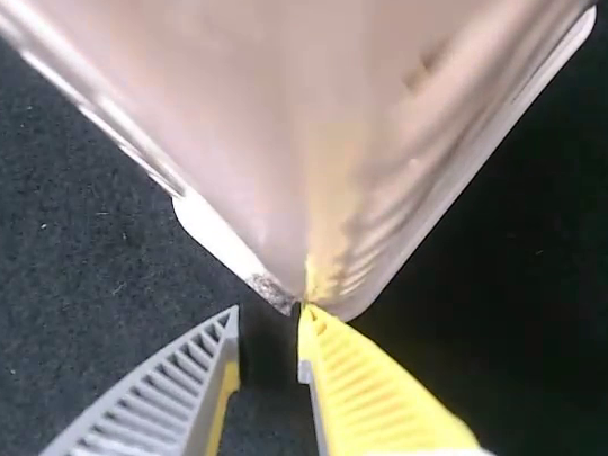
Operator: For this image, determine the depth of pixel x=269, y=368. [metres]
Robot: 0.15 metres
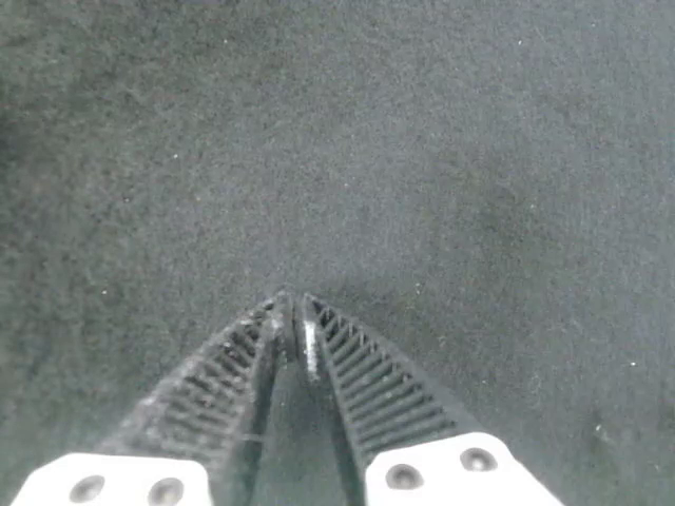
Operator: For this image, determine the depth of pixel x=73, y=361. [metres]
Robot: 0.13 metres
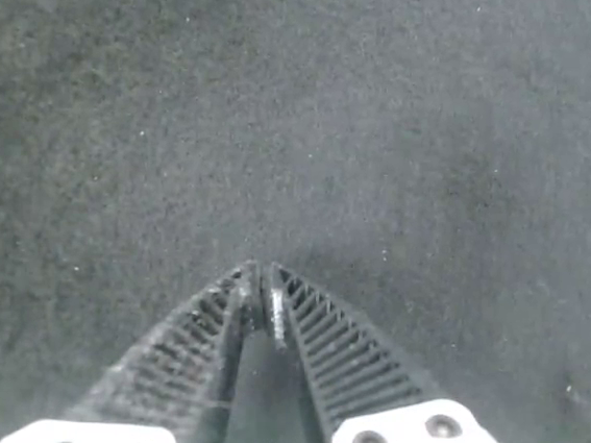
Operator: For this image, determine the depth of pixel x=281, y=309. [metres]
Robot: 0.12 metres
